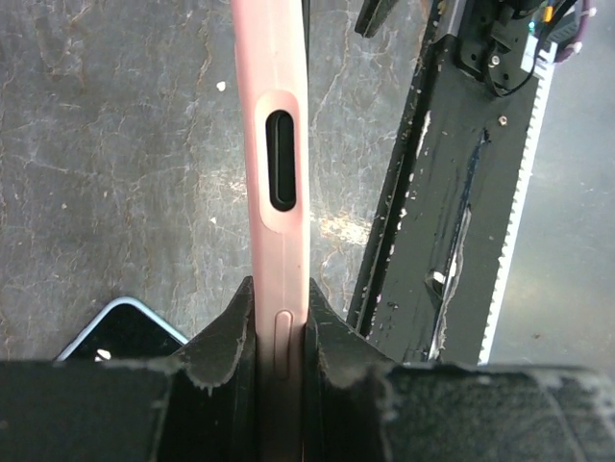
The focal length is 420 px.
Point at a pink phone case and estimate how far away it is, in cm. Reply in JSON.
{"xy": [269, 34], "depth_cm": 7.2}
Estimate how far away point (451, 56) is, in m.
0.37
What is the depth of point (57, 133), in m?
0.27
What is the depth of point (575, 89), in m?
0.43
